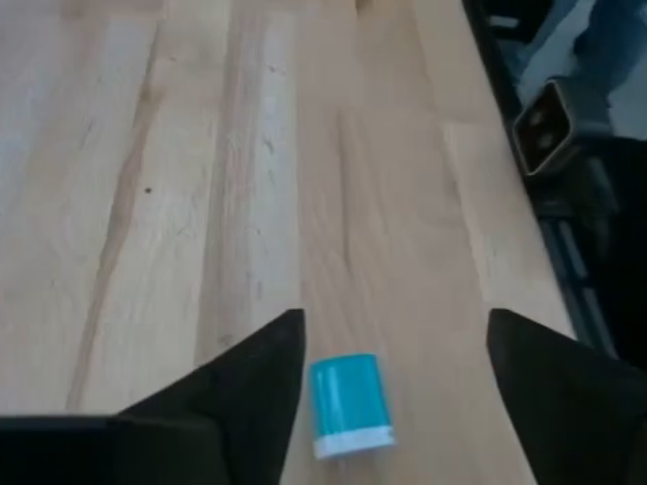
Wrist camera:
In the real scene, the point at [398, 222] and the point at [209, 313] are separated by 10.7 centimetres, point to point.
From the look of it, the point at [209, 313] is 20.0 centimetres from the camera.
The point at [290, 255] appears at a camera distance of 21.9 centimetres.
Of the point at [398, 222] and the point at [112, 395], the one nearer the lens is the point at [112, 395].
The point at [185, 33] lies at roughly 29.8 centimetres from the camera.
The camera sees the point at [219, 123] at a depth of 26.0 centimetres.
From the lens, the point at [182, 333] is about 19.4 centimetres away.
